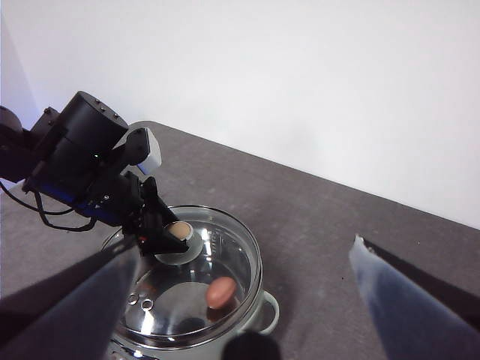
The remaining forward travel before the fingers are even with the egg @ <220, 292> is 30.0 centimetres.
The gripper is lined up with the egg @ <220, 292> once it moves 3.7 centimetres to the left and 27.4 centimetres down.
